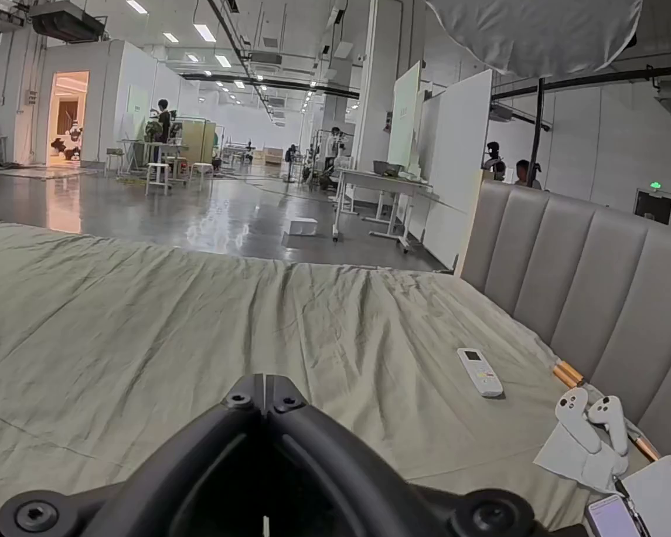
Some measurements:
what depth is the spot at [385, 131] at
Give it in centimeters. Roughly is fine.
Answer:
561cm.
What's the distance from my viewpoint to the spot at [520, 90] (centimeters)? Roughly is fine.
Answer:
707cm.
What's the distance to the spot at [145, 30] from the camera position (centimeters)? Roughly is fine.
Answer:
539cm.
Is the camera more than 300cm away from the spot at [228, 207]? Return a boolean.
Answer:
True
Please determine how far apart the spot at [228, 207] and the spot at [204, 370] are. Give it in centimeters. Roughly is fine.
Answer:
402cm.
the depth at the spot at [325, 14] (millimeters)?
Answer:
5979mm.
